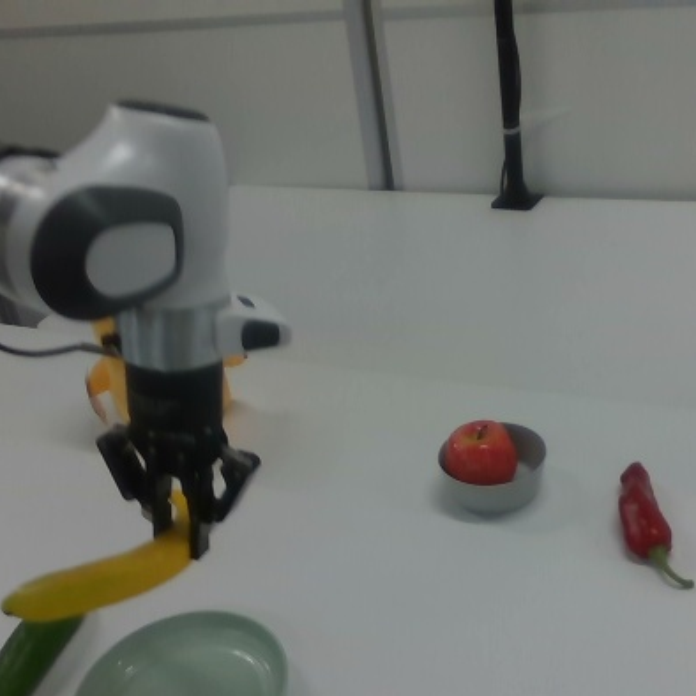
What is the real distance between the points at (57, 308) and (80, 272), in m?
0.031
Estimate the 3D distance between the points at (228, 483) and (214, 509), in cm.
3.0
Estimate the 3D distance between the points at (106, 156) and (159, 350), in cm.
14.6
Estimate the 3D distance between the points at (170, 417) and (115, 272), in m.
0.151
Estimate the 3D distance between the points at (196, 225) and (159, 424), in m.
0.158
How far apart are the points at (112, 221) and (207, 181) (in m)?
0.094
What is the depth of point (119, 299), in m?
0.701
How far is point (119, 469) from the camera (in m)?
0.874
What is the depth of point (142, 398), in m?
0.806
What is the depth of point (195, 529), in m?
0.873
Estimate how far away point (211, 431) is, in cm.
83.1
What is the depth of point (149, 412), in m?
0.807
